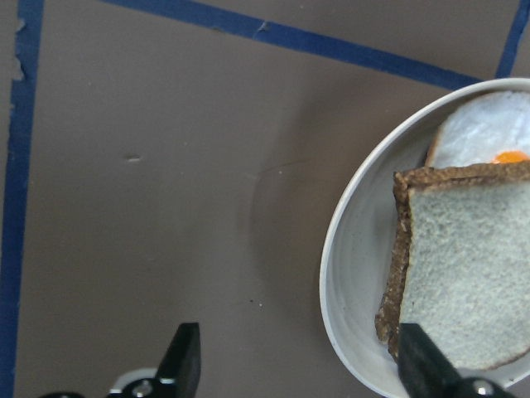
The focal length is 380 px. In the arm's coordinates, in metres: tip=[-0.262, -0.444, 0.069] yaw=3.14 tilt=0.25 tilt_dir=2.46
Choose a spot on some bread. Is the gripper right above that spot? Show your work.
Bread: at (459, 282)
Where the gripper would land: (267, 271)
Gap right in the image ~ 0.095 m
Gap up in the image ~ 0.001 m
Image right, in the arm's axes = (cos(yaw), sin(yaw)) = (cos(3.14), sin(3.14)) = (-1.000, 0.002)
Image up, in the arm's axes = (-sin(yaw), cos(yaw)) = (-0.002, -1.000)
Move = gap right * image right + gap up * image up = 0.095 * (-1.000, 0.002) + 0.001 * (-0.002, -1.000) = (-0.095, -0.001) m
New position = tip + move = (-0.262, -0.444) + (-0.095, -0.001) = (-0.357, -0.445) m
Distance to move = sqrt((-0.095)**2 + (-0.001)**2) = 0.095 m
Lined up (within 0.02 m)? 0.095 >= 0.02, so no
